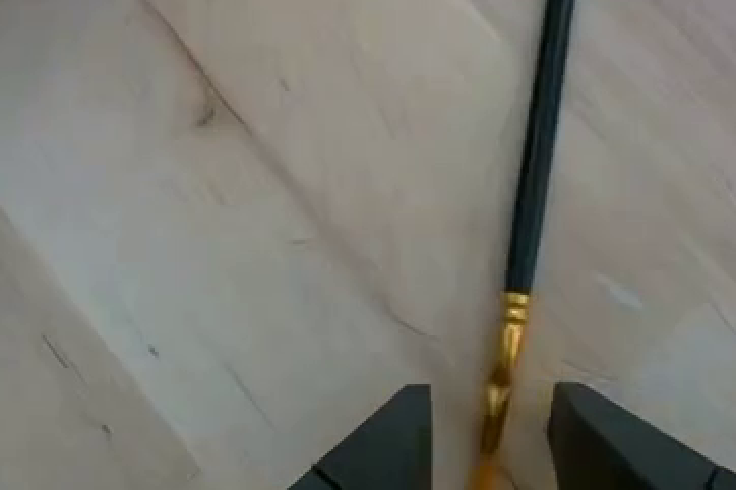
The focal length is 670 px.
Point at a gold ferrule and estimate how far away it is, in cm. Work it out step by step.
Location: (517, 299)
Opposite edges: (486, 456), (519, 292)
Apparent size = √((519 − 486)² + (456 − 292)²) = 167 px
Real size ≈ 2.8 cm
Depth = focal length × real size ÷ apparent size = 670 × 2.8 ÷ 167 = 11.2 cm
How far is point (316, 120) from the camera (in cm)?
11.9
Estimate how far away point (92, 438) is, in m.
0.12
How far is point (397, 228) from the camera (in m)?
0.12
